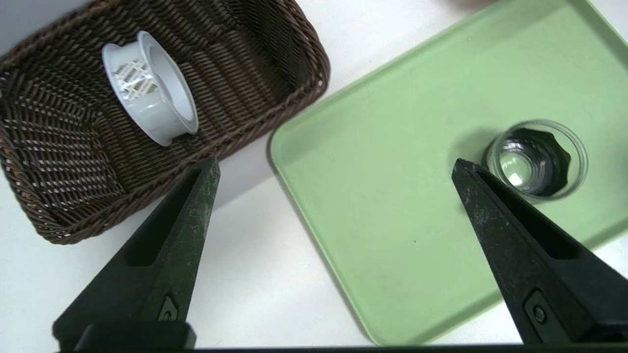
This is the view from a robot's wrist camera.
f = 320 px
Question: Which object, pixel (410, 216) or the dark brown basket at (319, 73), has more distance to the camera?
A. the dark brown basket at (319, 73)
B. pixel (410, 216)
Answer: B

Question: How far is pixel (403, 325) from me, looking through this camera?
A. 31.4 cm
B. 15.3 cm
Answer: A

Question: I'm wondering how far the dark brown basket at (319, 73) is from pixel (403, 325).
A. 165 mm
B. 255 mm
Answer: B

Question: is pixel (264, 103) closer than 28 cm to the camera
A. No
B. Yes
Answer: A

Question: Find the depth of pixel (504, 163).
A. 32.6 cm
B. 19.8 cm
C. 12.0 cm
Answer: A

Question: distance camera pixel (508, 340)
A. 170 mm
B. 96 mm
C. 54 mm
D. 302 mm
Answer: D

